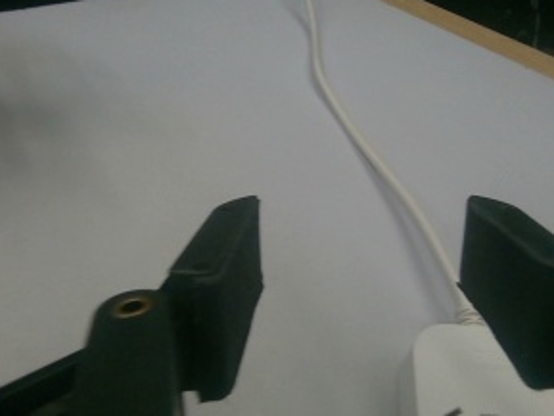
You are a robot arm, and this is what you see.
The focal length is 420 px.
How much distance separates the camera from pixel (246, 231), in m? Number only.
0.086
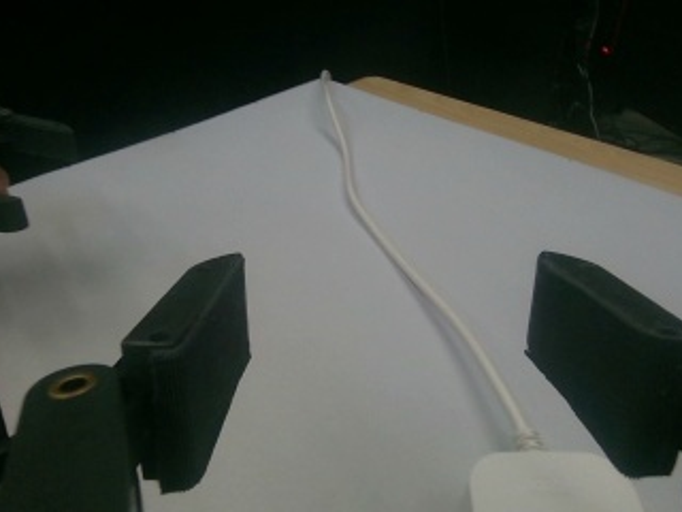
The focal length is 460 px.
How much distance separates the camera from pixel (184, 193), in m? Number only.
0.464
